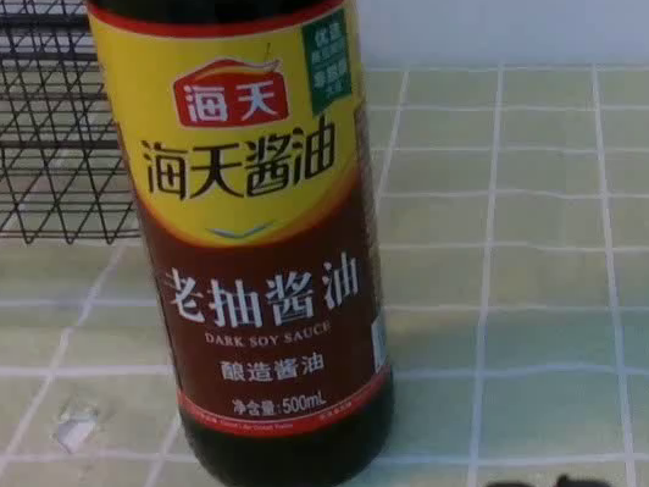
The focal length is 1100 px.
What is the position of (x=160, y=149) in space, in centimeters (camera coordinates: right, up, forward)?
(-3.7, 2.2, 26.6)

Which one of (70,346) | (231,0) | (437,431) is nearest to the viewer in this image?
(231,0)

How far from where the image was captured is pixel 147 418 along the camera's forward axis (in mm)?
368

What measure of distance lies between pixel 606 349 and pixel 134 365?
0.528 feet

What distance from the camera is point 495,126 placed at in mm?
514

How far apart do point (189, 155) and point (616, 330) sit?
0.183 metres

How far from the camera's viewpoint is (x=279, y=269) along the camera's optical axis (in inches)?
11.17

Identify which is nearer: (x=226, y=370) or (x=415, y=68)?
(x=226, y=370)

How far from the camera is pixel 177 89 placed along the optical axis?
0.834 feet

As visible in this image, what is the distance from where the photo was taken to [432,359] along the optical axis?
14.83 inches

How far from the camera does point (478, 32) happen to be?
564 mm

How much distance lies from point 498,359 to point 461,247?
7.0cm

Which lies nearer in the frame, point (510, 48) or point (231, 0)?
point (231, 0)

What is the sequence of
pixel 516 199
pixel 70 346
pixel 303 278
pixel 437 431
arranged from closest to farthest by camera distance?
1. pixel 303 278
2. pixel 437 431
3. pixel 70 346
4. pixel 516 199

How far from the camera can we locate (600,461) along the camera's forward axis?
32.8cm

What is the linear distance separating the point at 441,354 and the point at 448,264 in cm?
5.4

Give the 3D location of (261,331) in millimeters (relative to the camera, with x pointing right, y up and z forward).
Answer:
(-16, -23, 293)

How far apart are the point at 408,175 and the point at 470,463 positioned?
177 mm

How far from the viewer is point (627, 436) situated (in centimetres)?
33.5

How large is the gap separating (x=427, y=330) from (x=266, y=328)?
11.0 centimetres

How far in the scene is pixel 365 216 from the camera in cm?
29.8

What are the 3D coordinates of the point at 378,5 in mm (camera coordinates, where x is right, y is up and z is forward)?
(27, 119, 562)

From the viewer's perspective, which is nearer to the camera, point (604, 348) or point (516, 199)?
point (604, 348)
